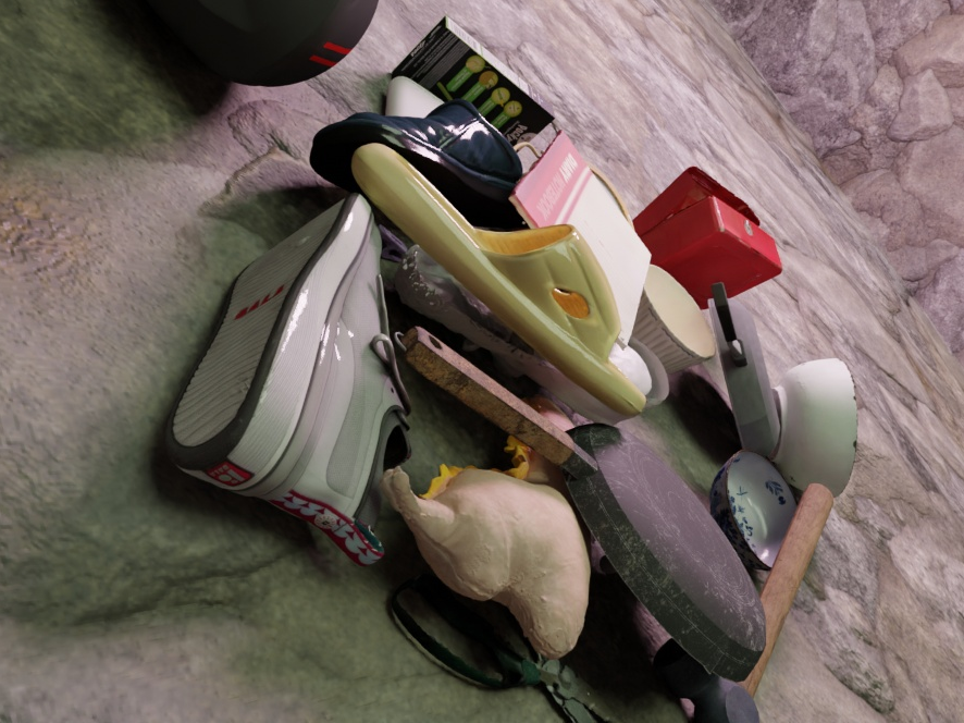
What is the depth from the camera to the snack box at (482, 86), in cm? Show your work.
Opposite edges: (421, 39), (537, 135)
Real span across the line of sight ≈ 15.0 cm
Span in pixels = sqrt((537 - 421)^2 + (135 - 39)^2) = 151 px
Focal length ≈ 1000 px
Depth = focal length * real span / span in pixels = 1000 * 15.0 / 151 = 99.3 cm
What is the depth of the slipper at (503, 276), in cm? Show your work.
Opposite edges: (361, 146), (646, 402)
Real span across the line of sight ≈ 26.2 cm
Span in pixels = sqrt((646 - 361)^2 + (402 - 146)^2) = 383 px
Depth = focal length * real span / span in pixels = 1000 * 26.2 / 383 = 68.4 cm
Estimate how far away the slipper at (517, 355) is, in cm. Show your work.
Opposite edges: (393, 283), (664, 400)
Real span across the line of sight ≈ 23.2 cm
Span in pixels = sqrt((664 - 393)^2 + (400 - 283)^2) = 295 px
Depth = focal length * real span / span in pixels = 1000 * 23.2 / 295 = 78.6 cm
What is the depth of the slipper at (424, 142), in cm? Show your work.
Opposite edges: (310, 164), (525, 225)
Real span across the line of sight ≈ 18.0 cm
Span in pixels = sqrt((525 - 310)^2 + (225 - 164)^2) = 223 px
Depth = focal length * real span / span in pixels = 1000 * 18.0 / 223 = 80.7 cm
